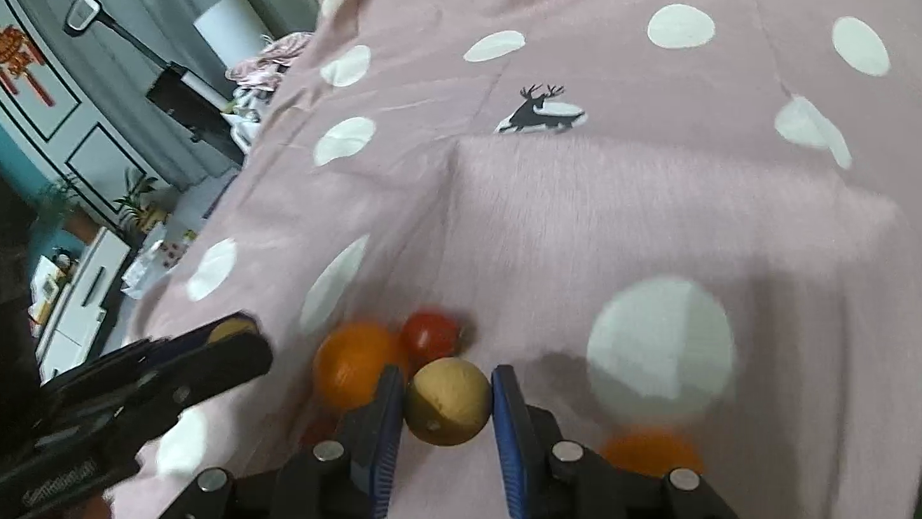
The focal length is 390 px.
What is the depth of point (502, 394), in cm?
10.5
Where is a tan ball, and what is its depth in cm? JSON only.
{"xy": [447, 402], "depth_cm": 11.6}
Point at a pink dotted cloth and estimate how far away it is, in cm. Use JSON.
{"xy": [640, 195], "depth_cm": 18.0}
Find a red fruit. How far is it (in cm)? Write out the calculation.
Location: (428, 336)
Opposite edges: (404, 348), (461, 321)
Size in pixels = sqrt((461 - 404)^2 + (348 - 321)^2) = 63 px
Actual size: about 3.0 cm
Depth = focal length * actual size / size in pixels = 390 * 3.0 / 63 = 18.6 cm
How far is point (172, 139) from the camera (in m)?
1.61
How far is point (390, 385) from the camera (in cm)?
10.9
